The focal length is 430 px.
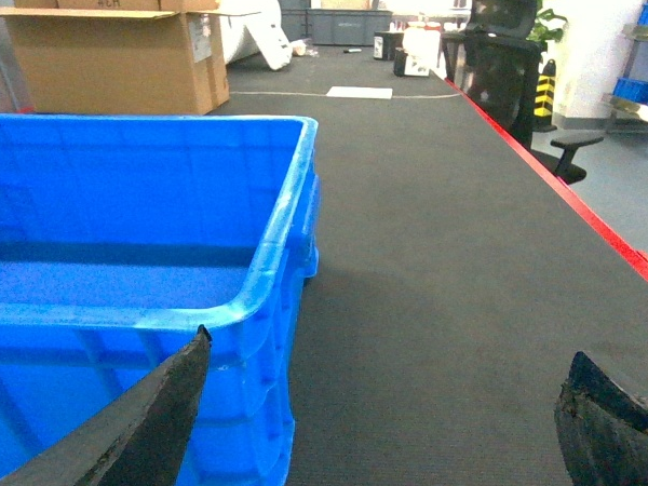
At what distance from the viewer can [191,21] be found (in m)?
1.088

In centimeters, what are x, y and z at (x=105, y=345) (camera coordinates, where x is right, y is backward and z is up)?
(-10.3, -20.3, -4.8)

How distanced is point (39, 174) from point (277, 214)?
0.385 m

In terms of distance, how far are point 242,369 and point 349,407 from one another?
6.61 inches

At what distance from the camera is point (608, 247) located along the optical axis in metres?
0.583

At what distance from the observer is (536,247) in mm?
588

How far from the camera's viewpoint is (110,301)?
0.460m

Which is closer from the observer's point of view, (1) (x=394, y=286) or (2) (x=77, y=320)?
(2) (x=77, y=320)

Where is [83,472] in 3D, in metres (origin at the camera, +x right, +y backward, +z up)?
(-0.035, -0.063, -0.034)

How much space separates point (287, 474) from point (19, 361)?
0.185 meters

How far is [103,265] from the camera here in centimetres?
51.8

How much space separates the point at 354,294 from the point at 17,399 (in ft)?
1.075

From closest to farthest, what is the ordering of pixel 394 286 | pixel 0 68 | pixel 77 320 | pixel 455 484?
pixel 77 320, pixel 455 484, pixel 394 286, pixel 0 68

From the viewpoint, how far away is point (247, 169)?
1.614ft

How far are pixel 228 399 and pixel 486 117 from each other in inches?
48.20

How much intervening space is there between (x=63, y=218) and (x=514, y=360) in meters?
0.542

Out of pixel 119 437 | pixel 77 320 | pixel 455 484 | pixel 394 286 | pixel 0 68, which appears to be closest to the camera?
pixel 119 437

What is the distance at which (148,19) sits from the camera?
0.974 metres

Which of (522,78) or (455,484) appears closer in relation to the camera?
(455,484)

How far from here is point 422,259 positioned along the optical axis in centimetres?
56.0

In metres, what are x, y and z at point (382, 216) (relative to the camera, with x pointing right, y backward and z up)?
(0.092, -0.676, 0.041)

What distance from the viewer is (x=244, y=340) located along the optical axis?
20.5 cm

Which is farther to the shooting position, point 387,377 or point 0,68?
point 0,68
